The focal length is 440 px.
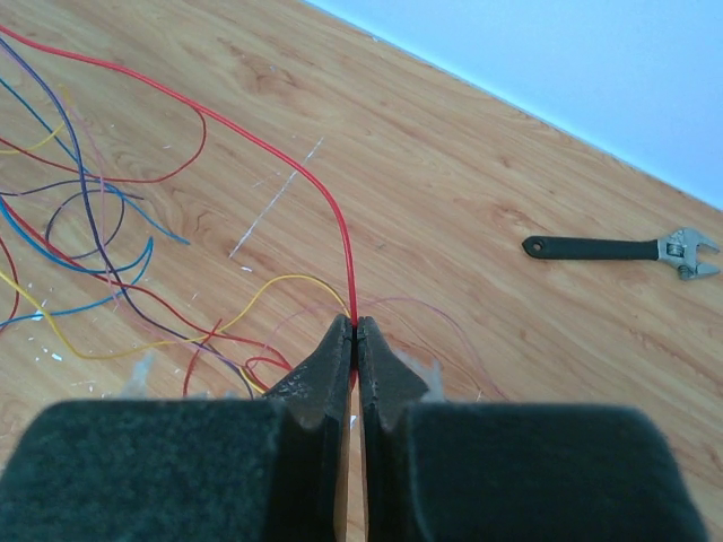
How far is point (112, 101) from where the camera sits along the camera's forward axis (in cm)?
46.0

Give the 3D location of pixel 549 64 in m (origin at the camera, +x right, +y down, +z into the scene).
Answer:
(0.213, -0.226, 0.484)

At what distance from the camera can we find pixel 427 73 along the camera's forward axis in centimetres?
52.9

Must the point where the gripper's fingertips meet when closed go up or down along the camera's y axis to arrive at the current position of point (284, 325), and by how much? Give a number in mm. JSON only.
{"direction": "down", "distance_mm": 26}

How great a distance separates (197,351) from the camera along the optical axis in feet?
1.089

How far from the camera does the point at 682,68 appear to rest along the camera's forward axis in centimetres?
41.7

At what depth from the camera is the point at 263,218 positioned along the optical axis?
1.315 feet

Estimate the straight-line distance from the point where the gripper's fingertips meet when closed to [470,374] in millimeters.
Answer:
226

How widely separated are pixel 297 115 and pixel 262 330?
0.248 meters

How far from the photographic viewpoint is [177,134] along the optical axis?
0.443m

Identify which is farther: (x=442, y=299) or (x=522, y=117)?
(x=522, y=117)

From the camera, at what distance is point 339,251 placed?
391 millimetres

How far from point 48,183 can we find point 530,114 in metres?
0.509

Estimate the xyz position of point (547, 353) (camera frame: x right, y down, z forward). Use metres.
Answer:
(0.155, 0.070, 0.358)

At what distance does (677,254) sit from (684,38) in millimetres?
199

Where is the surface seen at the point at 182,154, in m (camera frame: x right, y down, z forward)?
(-0.174, -0.113, 0.432)

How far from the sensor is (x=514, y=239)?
414mm

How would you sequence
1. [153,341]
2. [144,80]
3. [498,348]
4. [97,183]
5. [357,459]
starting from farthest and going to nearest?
1. [144,80]
2. [97,183]
3. [498,348]
4. [153,341]
5. [357,459]

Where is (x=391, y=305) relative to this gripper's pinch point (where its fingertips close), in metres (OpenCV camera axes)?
(0.034, 0.012, 0.219)

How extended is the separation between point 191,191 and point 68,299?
13.8 cm

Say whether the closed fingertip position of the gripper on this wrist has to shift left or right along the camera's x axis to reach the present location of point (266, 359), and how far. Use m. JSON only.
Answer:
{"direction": "left", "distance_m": 0.064}

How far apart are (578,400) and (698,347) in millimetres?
130

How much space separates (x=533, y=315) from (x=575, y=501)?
37.2cm

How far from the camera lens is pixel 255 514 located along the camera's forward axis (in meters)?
0.029

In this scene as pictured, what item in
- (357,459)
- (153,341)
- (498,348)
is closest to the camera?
(357,459)

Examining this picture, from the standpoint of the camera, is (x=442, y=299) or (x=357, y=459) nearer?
(x=357, y=459)

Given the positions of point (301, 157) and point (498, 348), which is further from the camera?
point (301, 157)
